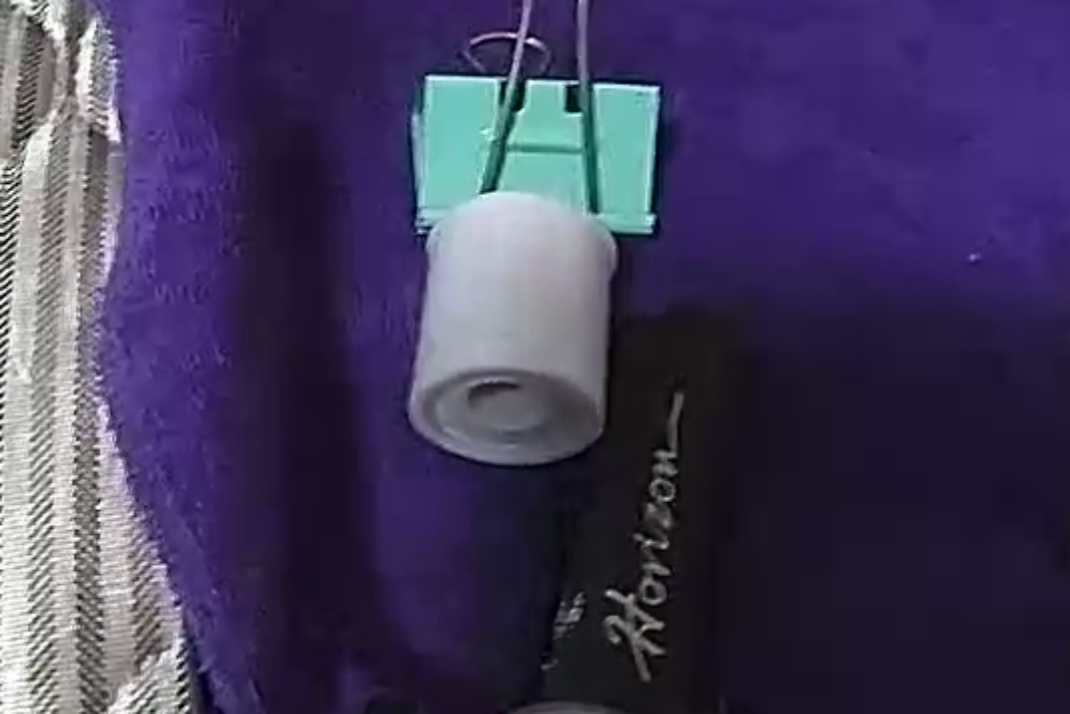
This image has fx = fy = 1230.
<question>Which is it in the photo: is the black Horizon case at 642,556 up or down from the white roll?</question>
<answer>down</answer>
<question>Is the white roll less than 4.2 cm wide? (yes/no)</question>
<answer>yes</answer>
<question>i want the teal binder clip at 544,155 where the white roll at 513,333 is. how far left/right, up/down and forward/back in camera terms? (Unit: cm) Use signs: + is right and down and forward.</question>
<answer>(-0.4, 3.4, -3.8)</answer>
